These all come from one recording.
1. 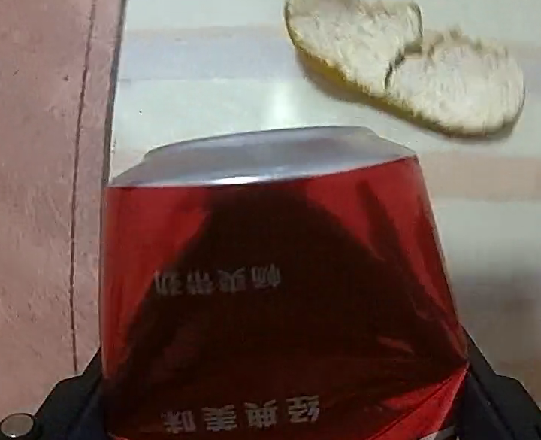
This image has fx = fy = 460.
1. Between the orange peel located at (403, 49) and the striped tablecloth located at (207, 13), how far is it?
7.0 cm.
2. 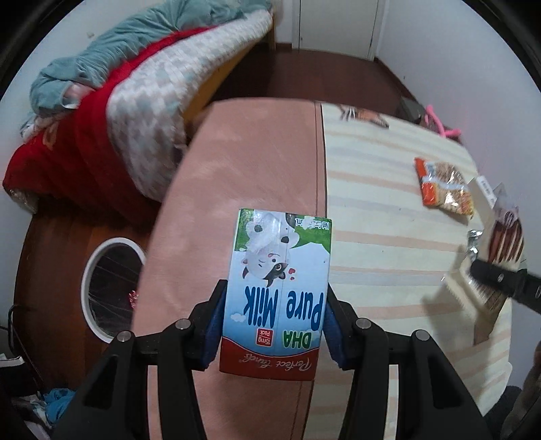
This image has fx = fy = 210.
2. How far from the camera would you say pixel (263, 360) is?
8.6 cm.
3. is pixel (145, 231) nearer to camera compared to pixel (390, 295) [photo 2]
No.
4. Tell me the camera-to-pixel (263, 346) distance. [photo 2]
8.7 cm.
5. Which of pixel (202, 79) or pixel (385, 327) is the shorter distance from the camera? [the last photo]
Pixel (385, 327).
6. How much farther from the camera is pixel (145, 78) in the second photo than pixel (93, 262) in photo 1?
18.0 cm.
